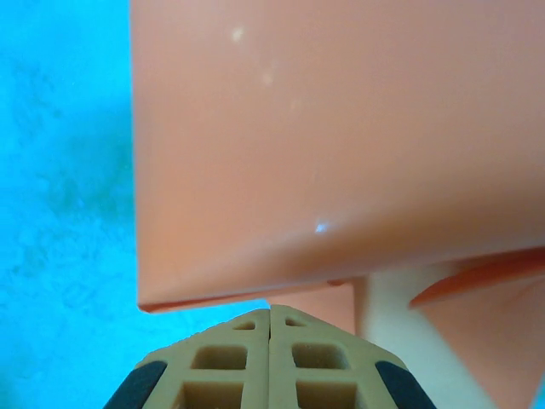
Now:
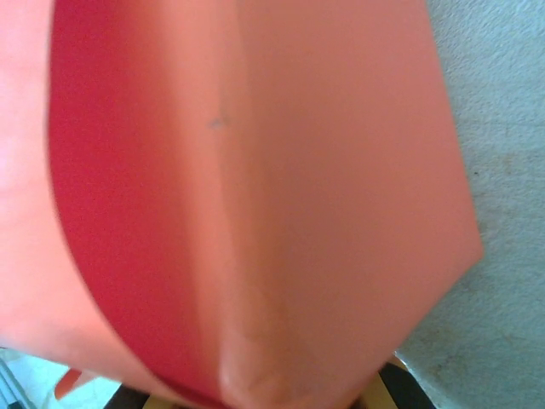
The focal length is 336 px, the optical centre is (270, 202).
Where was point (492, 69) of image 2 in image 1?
out of view
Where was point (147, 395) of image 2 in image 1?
on the gripper
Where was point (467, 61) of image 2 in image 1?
out of view
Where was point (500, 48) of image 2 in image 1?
out of view
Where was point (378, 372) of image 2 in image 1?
on the gripper
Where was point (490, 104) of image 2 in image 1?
out of view
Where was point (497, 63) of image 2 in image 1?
out of view
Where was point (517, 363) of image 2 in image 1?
out of view
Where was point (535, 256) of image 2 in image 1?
out of view
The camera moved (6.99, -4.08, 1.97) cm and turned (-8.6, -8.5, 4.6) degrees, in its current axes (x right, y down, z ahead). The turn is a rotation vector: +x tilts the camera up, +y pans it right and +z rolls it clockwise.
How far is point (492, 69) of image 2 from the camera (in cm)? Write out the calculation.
Same point in image 1: out of view, so can't triangulate
Depth ≈ 7.4 cm
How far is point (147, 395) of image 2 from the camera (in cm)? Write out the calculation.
Same point in image 1: it moves with the camera, so can't triangulate
Depth ≈ 5.5 cm
